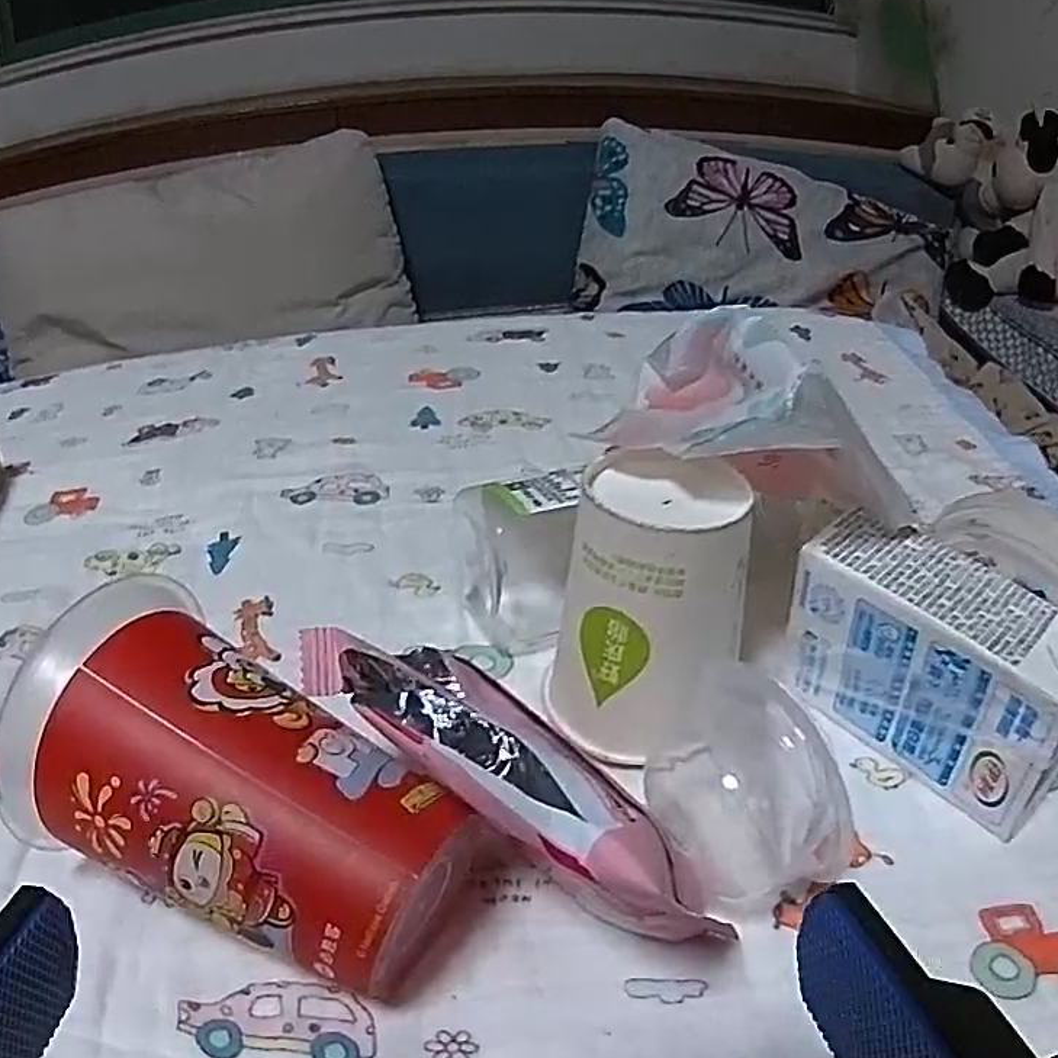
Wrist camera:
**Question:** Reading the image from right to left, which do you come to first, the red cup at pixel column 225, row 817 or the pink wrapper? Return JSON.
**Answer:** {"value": "the pink wrapper"}

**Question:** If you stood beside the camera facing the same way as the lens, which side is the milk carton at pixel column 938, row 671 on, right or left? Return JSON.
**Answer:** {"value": "right"}

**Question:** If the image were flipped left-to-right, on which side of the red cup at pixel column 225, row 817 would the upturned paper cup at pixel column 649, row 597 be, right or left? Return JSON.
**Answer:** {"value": "left"}

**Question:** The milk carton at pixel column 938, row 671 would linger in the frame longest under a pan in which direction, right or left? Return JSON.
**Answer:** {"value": "right"}

